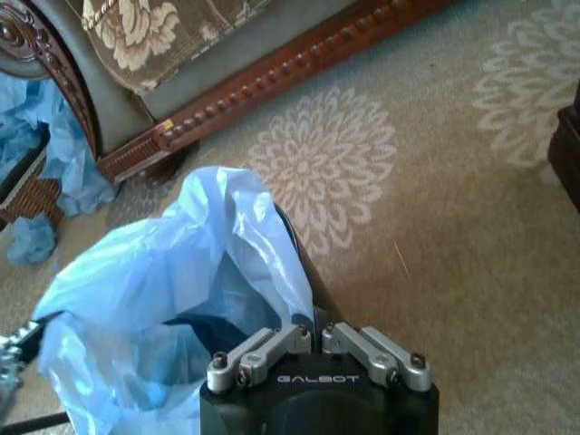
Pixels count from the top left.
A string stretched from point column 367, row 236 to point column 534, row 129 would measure 32.0 cm.
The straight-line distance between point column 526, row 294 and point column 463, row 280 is 7.9 cm.
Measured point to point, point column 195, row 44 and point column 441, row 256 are 58.9 cm apart.
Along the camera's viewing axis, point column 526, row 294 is 41.1 cm out.
